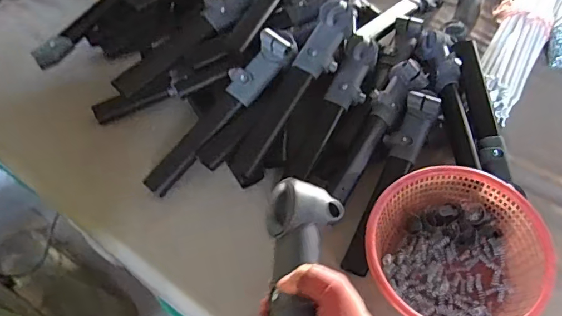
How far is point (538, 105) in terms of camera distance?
33.71 inches

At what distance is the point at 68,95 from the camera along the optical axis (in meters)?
0.995

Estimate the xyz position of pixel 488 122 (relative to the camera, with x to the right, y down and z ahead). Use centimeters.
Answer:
(41.6, -7.3, 81.8)

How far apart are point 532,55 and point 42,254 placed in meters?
1.571

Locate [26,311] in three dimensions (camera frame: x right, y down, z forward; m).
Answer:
(-0.634, 0.402, 1.262)

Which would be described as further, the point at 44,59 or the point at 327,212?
the point at 44,59

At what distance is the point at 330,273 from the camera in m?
0.400

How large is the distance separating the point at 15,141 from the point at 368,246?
715 mm

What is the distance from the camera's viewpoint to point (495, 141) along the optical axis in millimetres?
791

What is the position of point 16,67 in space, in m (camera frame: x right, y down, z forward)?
(-0.531, -0.182, 1.073)

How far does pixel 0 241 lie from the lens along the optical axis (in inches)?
67.10

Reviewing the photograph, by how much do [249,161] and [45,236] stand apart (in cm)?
115.6

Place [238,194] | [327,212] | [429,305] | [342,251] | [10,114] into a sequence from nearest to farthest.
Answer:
1. [327,212]
2. [429,305]
3. [342,251]
4. [238,194]
5. [10,114]

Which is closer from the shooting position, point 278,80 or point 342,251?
point 342,251

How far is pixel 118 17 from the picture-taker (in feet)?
3.854

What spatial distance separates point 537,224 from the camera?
664mm

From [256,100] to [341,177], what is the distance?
22.8cm

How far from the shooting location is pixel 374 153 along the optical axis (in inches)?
33.22

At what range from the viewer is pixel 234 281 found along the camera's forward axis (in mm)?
804

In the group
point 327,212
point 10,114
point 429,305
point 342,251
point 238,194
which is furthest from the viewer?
point 10,114

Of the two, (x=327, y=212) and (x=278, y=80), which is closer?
(x=327, y=212)

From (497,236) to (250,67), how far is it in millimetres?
570

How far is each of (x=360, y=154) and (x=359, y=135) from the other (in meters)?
0.047
